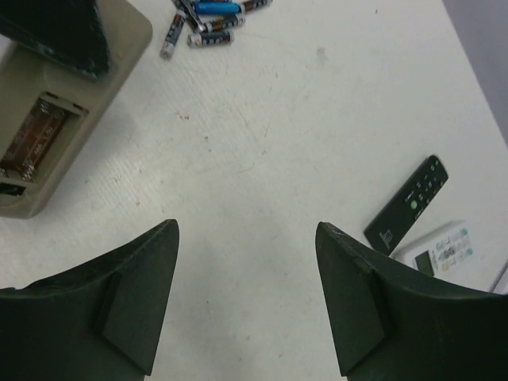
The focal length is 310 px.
forward reach from the fingertips to the remote control at (394, 221): 4.4 inches
the battery at (198, 40) distance along gripper axis: 7.5 inches
